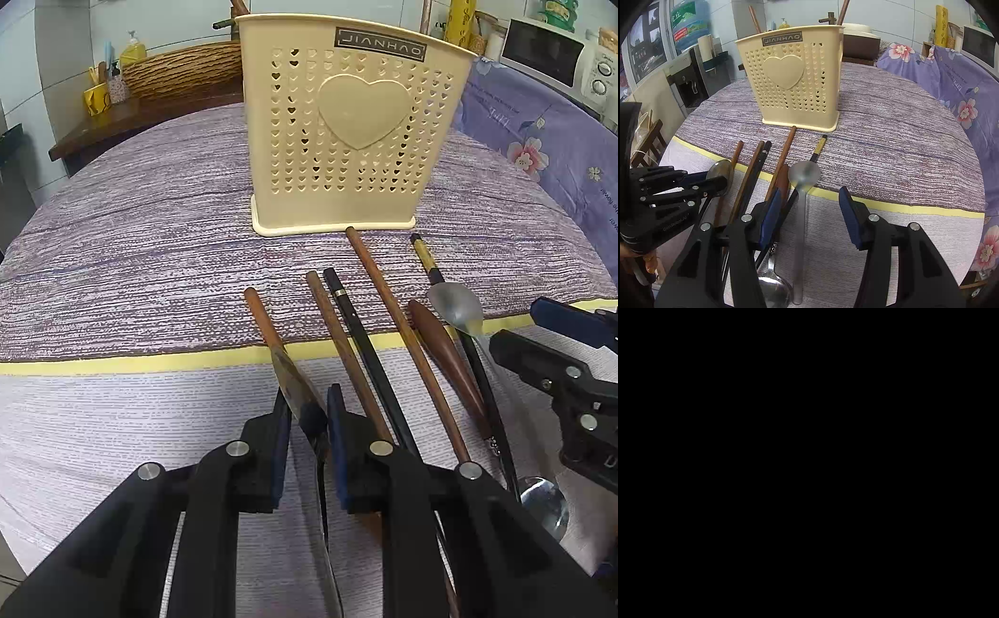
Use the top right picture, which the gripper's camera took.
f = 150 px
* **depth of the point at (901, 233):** 64 millimeters
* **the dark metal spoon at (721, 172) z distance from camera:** 154 millimeters
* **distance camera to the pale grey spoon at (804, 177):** 161 millimeters
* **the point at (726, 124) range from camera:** 269 millimeters
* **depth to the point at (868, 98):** 286 millimeters
